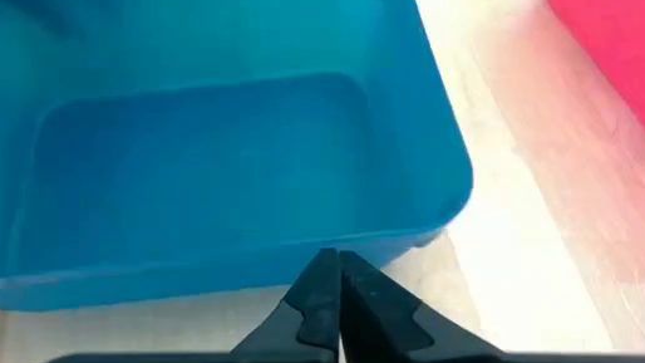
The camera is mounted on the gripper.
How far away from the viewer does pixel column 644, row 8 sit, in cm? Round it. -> 19 cm from the camera.
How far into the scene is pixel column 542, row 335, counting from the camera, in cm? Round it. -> Looks like 16 cm.
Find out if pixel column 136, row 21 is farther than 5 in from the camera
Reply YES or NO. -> YES
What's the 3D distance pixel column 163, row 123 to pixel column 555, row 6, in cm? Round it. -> Close to 23 cm.
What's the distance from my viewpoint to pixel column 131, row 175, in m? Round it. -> It's 0.19 m away.
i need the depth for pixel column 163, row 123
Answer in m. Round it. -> Roughly 0.20 m.
